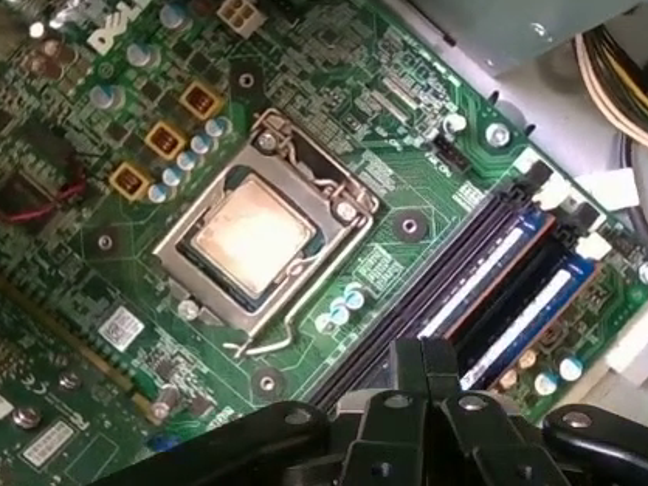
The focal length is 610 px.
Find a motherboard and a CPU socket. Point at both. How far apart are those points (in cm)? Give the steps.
Motherboard: pixel (213, 183), depth ≈ 20.8 cm
CPU socket: pixel (286, 212), depth ≈ 20.7 cm
Difference in the image plane ≈ 2.7 cm
Depth difference = 20.8 − 20.7 = 0.1 cm
Total distance = √(difference in the image plane² + depth difference²) = √(2.7² + 0.1²) = 2.7 cm
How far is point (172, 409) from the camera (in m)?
0.214
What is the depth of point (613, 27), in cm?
21.8
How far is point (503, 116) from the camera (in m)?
0.211
